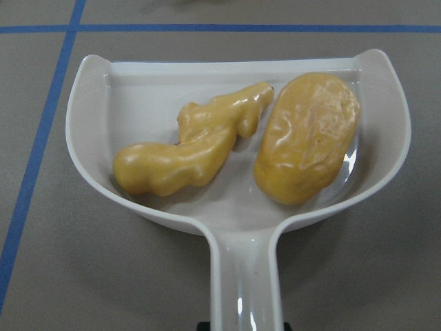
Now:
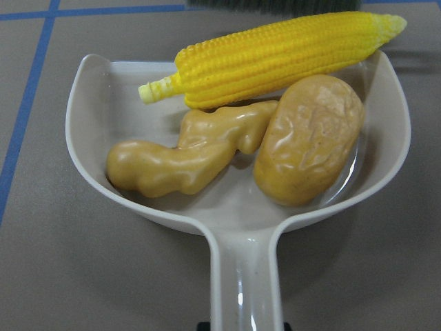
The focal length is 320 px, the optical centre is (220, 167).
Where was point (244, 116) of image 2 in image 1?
moved
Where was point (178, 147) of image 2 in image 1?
moved
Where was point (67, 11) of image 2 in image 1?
[89, 25]
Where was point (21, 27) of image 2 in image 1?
[41, 41]
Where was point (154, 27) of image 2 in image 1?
[180, 47]
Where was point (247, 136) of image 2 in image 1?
moved
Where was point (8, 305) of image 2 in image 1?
out of view
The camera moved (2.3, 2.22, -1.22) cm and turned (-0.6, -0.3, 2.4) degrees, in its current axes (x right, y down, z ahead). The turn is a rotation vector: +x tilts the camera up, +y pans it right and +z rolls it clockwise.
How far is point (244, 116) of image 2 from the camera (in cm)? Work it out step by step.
Match in image 1: it moved, so can't triangulate
Estimated depth ≈ 21.0 cm
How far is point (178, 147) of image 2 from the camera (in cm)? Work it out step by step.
Match in image 1: it moved, so can't triangulate
Estimated depth ≈ 21.0 cm
